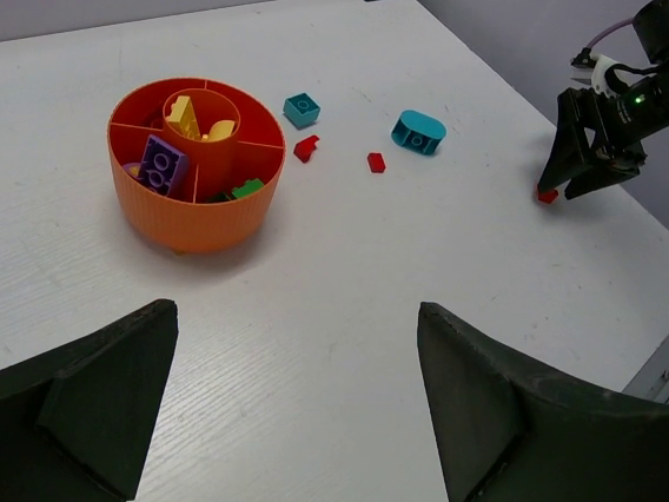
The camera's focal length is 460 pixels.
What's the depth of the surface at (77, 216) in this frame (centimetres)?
The camera is 42.0 cm from the surface at (77, 216).

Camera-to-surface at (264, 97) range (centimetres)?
Maybe 58.3 cm.

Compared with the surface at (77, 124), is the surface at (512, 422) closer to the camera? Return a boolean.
True

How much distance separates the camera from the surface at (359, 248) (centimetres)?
Estimated at 50.0 cm.

